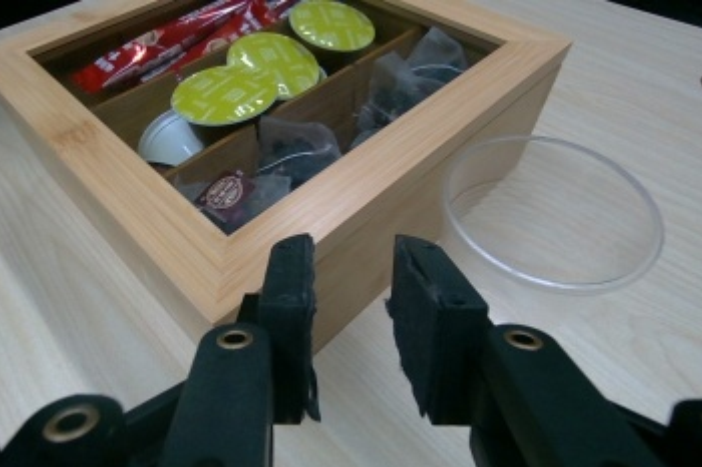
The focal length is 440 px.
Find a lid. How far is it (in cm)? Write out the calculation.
Pixel: (327, 23)
Edges: (291, 27), (372, 27)
Apparent size = 372 − 291 = 81 px
Real size ≈ 5.1 cm
Distance from the camera = focal length × real size ÷ apparent size = 440 × 5.1 ÷ 81 = 27.7 cm
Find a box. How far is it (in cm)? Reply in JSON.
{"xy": [370, 199], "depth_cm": 15.9}
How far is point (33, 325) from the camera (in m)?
0.230
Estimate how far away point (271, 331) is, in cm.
7.6
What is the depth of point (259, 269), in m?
0.141
